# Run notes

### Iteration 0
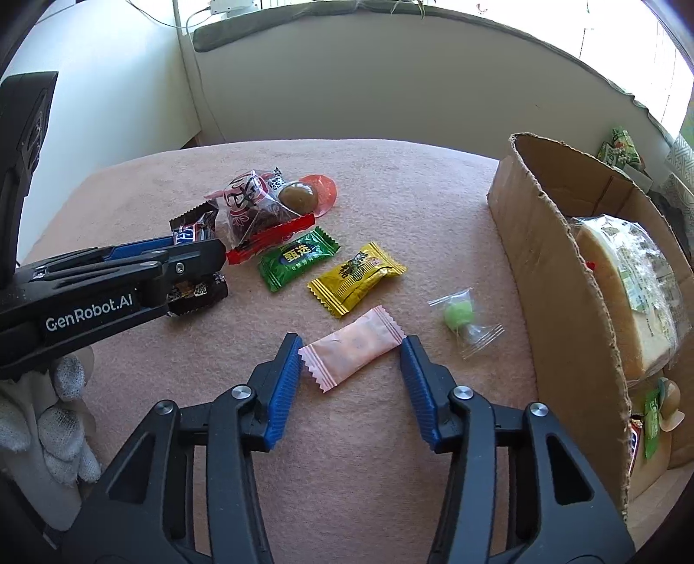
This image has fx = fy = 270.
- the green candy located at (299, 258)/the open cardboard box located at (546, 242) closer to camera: The open cardboard box
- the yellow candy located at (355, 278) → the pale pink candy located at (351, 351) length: 38 mm
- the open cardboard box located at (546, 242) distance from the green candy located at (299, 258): 128 mm

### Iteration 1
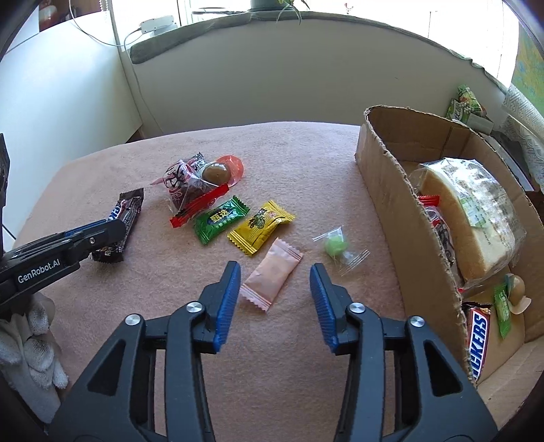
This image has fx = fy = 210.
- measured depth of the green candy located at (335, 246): 133 mm
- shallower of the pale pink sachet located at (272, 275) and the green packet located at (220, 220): The pale pink sachet
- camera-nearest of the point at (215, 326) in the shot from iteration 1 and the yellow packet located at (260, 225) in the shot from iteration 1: The point at (215, 326) in the shot from iteration 1
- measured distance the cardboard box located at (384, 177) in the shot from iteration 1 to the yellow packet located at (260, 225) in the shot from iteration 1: 93 mm
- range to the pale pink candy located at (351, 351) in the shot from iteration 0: 116 mm
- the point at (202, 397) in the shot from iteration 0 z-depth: 105 mm
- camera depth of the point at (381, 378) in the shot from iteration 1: 41 mm
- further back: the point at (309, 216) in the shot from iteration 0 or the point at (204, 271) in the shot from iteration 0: The point at (309, 216) in the shot from iteration 0
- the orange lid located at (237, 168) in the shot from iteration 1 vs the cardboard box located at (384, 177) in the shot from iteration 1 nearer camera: The cardboard box
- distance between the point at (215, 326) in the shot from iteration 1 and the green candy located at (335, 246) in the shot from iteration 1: 92 mm
